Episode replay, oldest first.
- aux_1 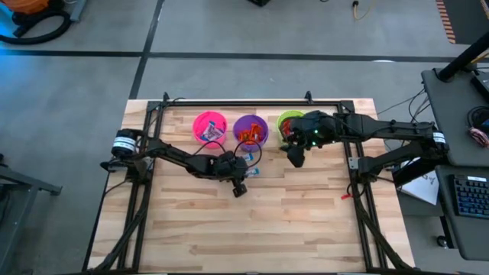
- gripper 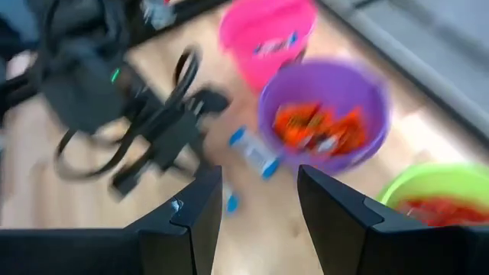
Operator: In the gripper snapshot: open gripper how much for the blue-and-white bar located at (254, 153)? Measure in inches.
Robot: 1.5 inches
